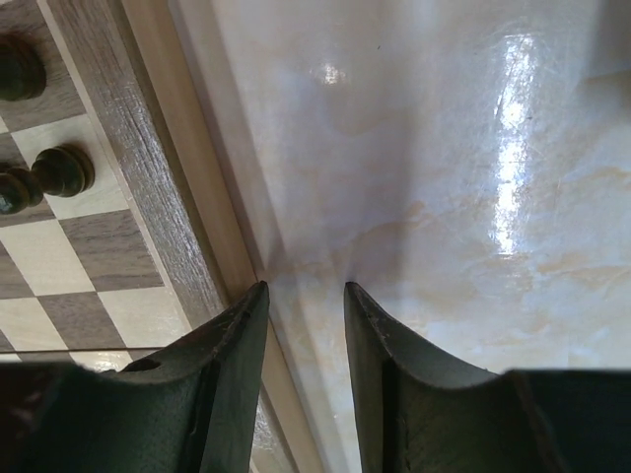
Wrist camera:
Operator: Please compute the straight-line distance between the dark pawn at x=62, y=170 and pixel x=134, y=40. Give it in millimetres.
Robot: 42 mm.
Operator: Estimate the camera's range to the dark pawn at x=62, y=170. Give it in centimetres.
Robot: 11.0 cm.
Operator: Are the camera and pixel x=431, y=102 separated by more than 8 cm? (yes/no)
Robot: Yes.
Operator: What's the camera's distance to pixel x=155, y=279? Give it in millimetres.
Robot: 134 mm.
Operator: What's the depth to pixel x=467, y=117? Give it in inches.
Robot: 4.5 in.
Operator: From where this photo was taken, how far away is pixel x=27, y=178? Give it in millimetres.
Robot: 101 mm.
